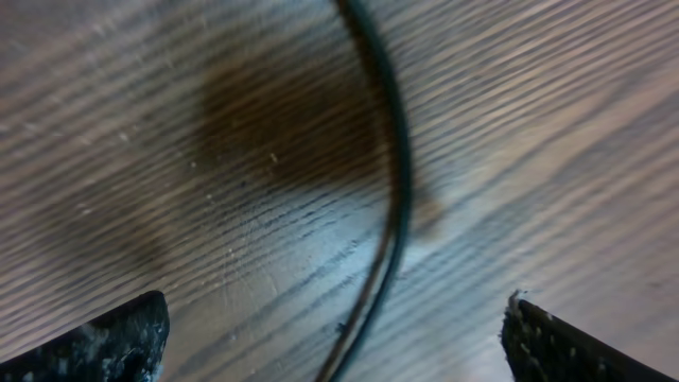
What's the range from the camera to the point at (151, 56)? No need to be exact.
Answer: about 84mm
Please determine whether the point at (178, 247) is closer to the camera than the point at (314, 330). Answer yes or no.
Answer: yes
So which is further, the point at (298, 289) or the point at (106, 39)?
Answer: the point at (298, 289)
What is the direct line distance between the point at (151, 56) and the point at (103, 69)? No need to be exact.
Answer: about 12mm
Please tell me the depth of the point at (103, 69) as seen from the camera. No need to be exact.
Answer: about 83mm
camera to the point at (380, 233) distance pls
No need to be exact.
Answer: about 113mm
